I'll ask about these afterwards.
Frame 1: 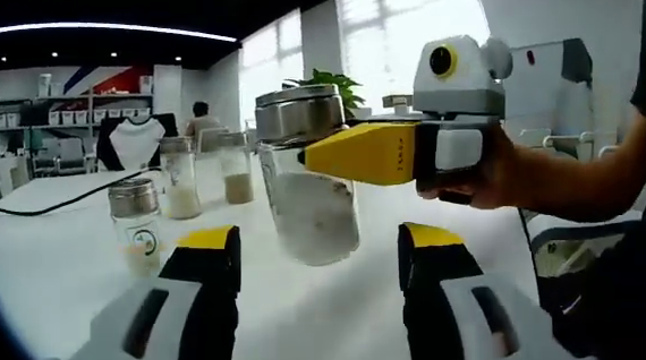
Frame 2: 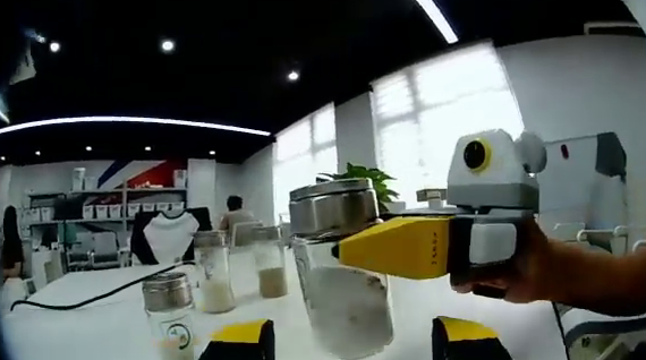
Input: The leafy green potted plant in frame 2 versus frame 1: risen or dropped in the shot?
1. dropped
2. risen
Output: 1. dropped
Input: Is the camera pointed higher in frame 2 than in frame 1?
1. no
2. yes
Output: 2. yes
